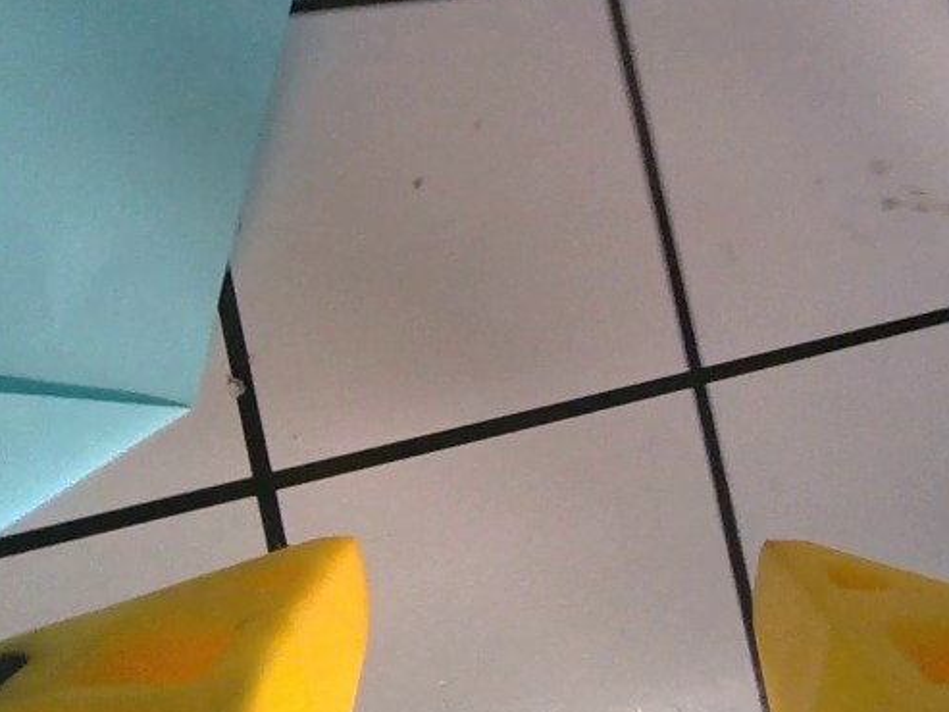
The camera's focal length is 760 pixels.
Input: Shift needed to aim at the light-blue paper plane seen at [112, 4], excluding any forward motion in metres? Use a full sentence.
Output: To line the gripper up with the light-blue paper plane, it should move 0.093 metres left and 0.057 metres up.
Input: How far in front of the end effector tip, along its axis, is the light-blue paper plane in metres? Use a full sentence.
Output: For the fingertips to be even with the light-blue paper plane, the arm must advance 0.100 metres.
